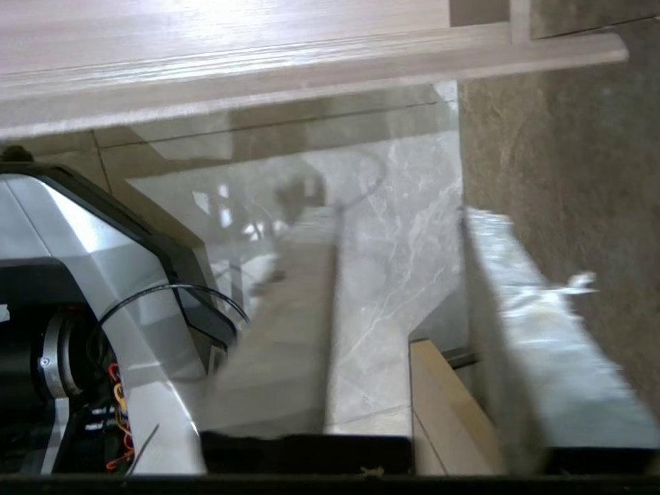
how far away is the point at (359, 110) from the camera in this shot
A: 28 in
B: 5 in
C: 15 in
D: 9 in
A
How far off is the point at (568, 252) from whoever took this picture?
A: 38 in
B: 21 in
B
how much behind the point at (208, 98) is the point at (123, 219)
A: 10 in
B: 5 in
A
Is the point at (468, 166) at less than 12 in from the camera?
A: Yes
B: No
B
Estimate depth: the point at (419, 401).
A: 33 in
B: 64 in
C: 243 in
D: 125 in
A
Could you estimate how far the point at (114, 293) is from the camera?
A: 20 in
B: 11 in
A
